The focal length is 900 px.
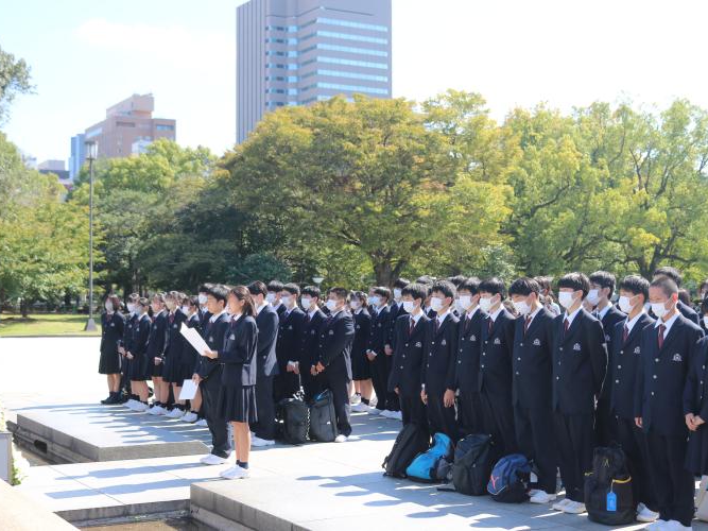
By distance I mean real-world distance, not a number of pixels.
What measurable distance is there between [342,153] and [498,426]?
3177cm

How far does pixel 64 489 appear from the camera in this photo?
8592mm

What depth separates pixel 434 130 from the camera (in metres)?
40.6

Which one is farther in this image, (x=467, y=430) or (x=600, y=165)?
(x=600, y=165)

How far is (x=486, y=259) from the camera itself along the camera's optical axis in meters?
38.6

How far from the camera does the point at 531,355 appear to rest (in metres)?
8.07

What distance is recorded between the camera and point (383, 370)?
14096mm

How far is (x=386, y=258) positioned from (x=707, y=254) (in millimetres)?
14321

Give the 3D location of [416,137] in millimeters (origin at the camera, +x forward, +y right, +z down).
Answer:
(39679, 2772, -5661)

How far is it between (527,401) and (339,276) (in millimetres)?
37173

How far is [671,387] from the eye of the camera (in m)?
6.79

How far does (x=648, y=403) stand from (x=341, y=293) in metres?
5.98

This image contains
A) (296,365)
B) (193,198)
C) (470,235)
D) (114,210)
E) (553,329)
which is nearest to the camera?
(553,329)

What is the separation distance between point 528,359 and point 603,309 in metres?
0.99

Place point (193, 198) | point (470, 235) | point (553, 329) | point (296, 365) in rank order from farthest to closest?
point (193, 198)
point (470, 235)
point (296, 365)
point (553, 329)

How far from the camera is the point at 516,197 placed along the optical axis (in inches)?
1671

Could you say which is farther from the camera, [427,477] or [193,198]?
[193,198]

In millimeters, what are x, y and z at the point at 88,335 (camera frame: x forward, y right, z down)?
(39095, -11502, 3014)

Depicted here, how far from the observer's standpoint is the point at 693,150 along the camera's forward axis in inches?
1667

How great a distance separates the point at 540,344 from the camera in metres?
8.05

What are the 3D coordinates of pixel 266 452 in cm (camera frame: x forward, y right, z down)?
(1061, -103, 221)

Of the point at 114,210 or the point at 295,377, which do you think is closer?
the point at 295,377

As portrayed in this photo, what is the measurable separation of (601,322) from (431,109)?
110ft
